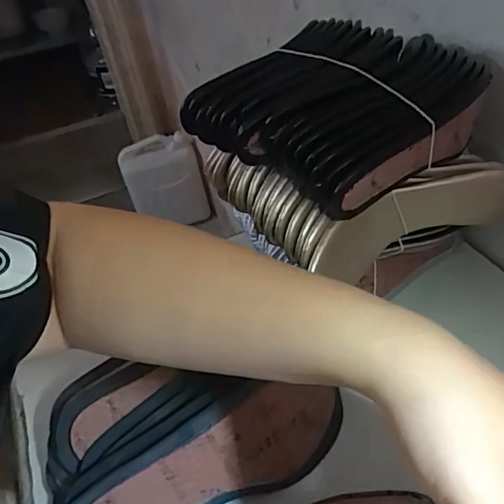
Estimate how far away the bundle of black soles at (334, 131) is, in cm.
43.5
